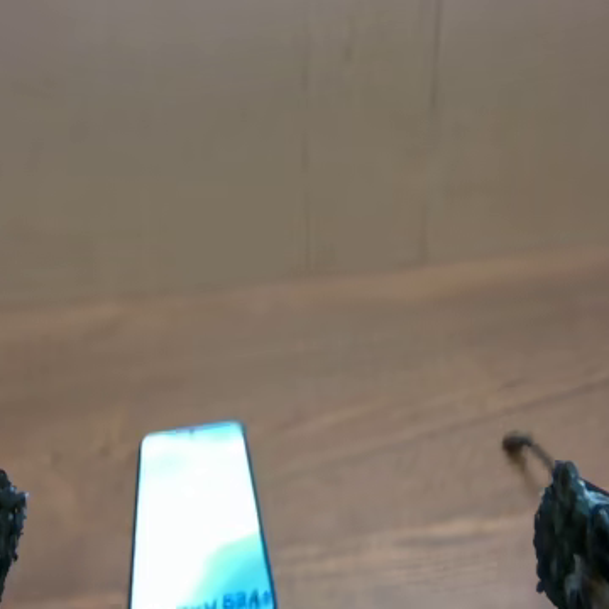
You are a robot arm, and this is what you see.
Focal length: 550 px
Input: The phone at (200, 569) is to the right of the end effector, true?
Output: no
Input: How far does the arm still need to advance before the fingertips are even with the phone (centimetres)? Number only.
Output: 13.2
